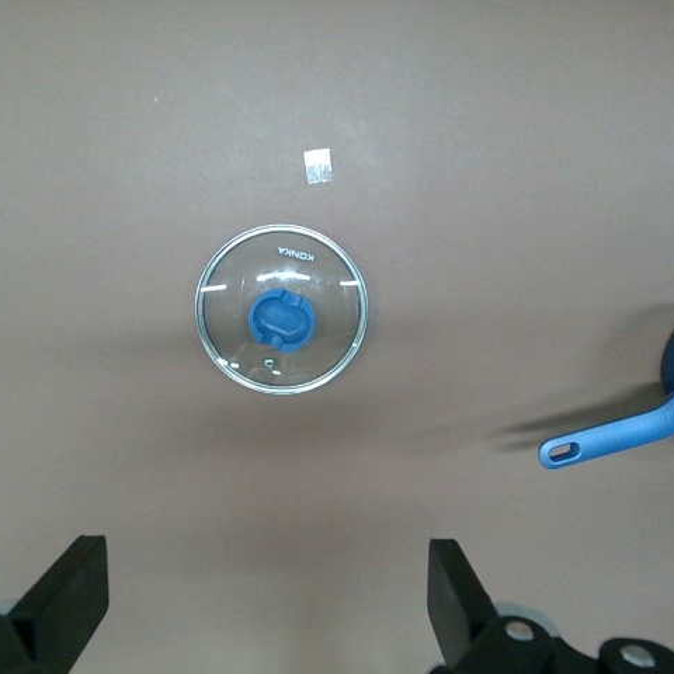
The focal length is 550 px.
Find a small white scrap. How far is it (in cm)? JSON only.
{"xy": [318, 160], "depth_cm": 52.3}
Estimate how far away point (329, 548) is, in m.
0.608
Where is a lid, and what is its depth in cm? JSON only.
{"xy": [280, 302], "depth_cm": 50.0}
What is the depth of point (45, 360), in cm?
55.5
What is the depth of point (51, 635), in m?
0.118
